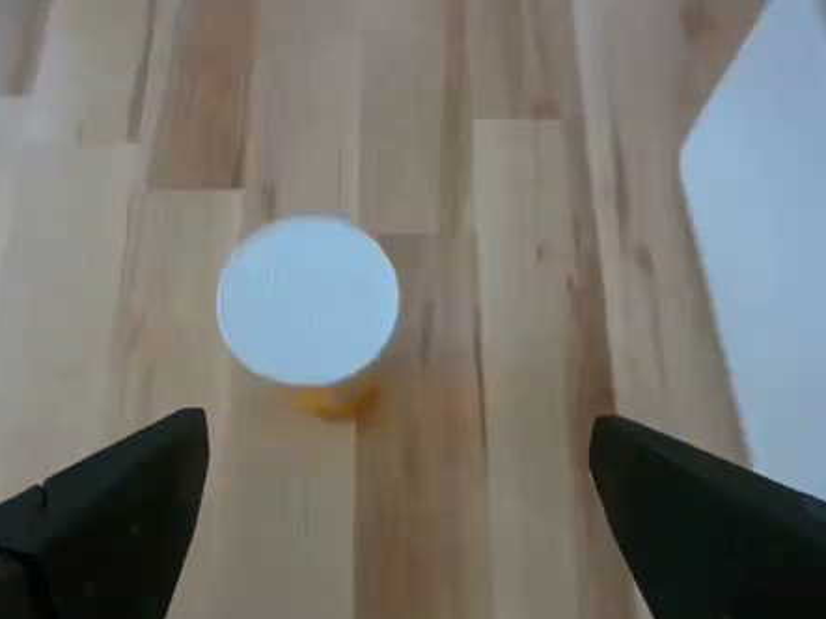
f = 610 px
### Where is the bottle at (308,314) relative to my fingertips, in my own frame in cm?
It's 2.2 centimetres left, 1.1 centimetres up and 4.4 centimetres forward.

